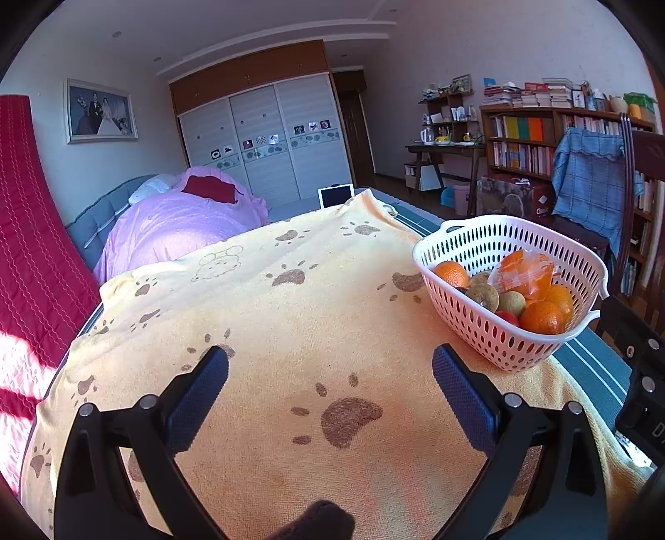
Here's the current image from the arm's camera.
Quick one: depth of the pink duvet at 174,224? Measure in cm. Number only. 100.1
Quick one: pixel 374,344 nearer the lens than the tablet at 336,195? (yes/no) Yes.
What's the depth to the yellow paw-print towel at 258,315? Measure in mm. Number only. 290
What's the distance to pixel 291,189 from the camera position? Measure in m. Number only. 3.663
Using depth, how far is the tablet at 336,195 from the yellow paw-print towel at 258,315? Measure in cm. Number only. 132.1
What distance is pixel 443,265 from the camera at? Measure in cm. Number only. 21.1
